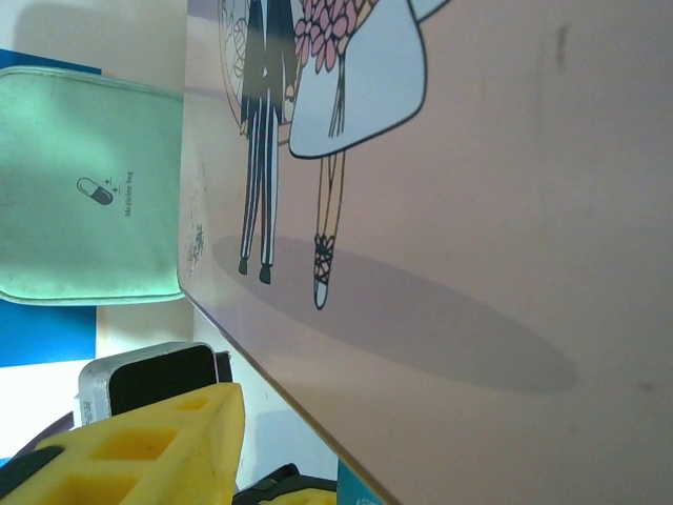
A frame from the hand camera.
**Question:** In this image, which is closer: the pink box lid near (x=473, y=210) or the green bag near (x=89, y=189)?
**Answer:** the pink box lid

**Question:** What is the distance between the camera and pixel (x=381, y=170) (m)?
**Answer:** 0.053 metres

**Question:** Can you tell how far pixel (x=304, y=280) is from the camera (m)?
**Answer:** 0.071 metres

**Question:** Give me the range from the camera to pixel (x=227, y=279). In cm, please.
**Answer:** 11.1 centimetres

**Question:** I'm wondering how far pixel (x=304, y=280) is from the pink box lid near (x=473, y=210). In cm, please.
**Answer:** 3.7 centimetres

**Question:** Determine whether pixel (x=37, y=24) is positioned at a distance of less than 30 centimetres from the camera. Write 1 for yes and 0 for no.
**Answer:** 0

